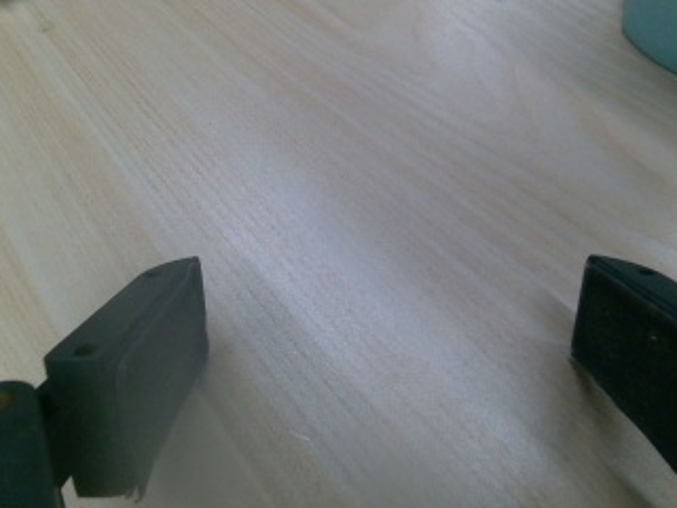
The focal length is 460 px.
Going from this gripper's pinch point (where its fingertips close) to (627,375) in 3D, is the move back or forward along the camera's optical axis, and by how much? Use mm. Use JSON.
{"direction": "back", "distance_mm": 38}

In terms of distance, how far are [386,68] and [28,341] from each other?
0.125 m

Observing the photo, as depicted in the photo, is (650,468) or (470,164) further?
(470,164)

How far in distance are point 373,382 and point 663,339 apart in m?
0.055

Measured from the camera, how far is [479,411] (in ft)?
0.315

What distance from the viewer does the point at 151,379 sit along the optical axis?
0.231 feet

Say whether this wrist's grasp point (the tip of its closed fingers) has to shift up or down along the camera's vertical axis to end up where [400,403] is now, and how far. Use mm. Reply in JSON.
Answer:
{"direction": "down", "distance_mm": 25}

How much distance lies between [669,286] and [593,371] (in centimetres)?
2.6

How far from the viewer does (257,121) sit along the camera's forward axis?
0.139 m

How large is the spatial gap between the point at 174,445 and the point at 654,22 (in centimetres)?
17.6

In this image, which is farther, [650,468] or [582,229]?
[582,229]

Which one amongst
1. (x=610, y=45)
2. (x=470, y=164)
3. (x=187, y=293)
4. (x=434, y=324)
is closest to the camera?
(x=187, y=293)

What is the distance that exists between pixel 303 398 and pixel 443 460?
3.1 cm

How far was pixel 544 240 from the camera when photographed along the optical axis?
0.115 m

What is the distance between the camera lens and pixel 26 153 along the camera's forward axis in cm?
13.7

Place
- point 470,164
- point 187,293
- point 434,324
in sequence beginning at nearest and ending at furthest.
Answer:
point 187,293
point 434,324
point 470,164

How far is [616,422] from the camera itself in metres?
0.093

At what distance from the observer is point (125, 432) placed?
6.4 centimetres

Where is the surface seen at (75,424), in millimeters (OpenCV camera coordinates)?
(-35, 23, 62)

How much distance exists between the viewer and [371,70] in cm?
14.7

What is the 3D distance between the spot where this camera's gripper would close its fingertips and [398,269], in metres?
0.005

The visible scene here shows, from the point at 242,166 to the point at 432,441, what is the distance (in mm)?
87

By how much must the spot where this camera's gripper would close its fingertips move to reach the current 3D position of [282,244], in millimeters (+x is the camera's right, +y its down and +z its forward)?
(-26, -9, 6)

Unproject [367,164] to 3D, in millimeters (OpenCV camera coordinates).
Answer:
(8, -25, 129)

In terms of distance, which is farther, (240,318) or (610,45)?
(610,45)

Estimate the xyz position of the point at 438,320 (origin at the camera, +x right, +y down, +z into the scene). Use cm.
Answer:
(2.3, 1.5, 10.6)

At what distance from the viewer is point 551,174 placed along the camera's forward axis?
125 mm
